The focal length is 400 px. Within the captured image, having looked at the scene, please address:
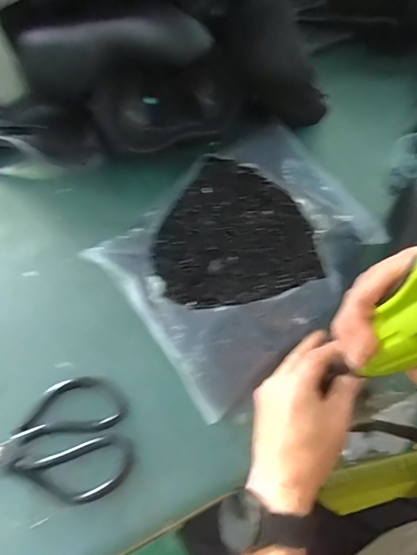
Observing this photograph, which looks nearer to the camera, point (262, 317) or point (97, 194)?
point (262, 317)

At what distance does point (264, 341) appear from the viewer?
400mm

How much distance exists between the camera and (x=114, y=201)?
1.567 ft

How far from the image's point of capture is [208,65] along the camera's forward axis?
47.7 cm

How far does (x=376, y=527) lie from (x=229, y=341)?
0.267 m

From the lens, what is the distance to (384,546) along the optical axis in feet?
1.346

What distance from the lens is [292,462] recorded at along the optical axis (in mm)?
316

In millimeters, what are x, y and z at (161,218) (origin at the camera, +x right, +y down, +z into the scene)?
(-54, -67, 455)

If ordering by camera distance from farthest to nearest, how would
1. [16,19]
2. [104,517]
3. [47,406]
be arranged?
1. [16,19]
2. [47,406]
3. [104,517]

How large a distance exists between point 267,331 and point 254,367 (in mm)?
38

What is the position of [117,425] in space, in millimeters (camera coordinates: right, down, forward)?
(-88, 143, 385)

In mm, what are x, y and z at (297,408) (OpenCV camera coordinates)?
(74, 109, 331)

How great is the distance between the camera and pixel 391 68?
1.905ft

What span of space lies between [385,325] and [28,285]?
1.295ft

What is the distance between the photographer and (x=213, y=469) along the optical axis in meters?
0.378

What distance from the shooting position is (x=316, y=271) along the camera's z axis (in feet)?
1.398

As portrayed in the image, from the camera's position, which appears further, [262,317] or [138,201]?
[138,201]

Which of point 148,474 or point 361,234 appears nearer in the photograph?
point 148,474

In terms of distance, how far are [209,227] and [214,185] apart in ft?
0.169

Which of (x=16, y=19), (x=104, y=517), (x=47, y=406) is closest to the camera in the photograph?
(x=104, y=517)

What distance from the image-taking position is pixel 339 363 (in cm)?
34.1

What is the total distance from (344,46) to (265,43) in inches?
7.82

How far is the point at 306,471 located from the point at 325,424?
4.0 cm
